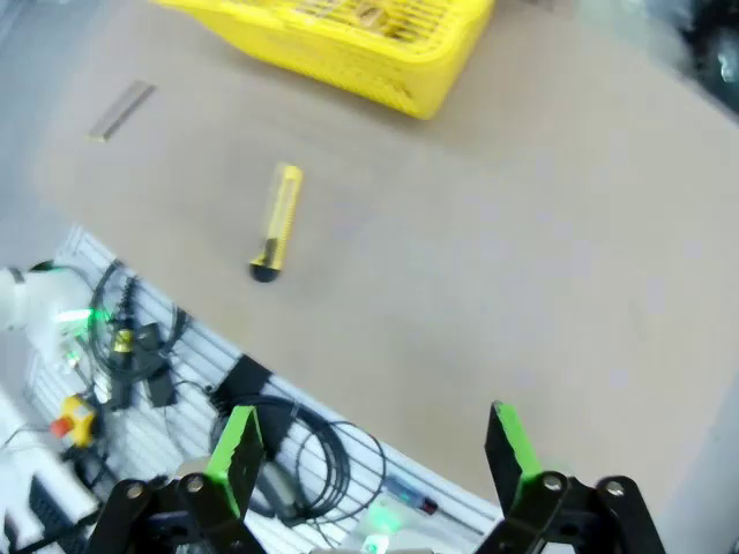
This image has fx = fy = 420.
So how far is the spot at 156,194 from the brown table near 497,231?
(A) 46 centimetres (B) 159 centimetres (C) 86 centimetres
(A) 46 centimetres
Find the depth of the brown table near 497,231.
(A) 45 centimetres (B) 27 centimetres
(A) 45 centimetres
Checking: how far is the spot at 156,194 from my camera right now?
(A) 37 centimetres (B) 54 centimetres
(B) 54 centimetres
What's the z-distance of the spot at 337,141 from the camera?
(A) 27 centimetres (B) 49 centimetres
(B) 49 centimetres
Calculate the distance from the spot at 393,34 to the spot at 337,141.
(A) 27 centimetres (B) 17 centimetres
(B) 17 centimetres
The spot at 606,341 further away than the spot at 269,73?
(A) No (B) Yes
(A) No
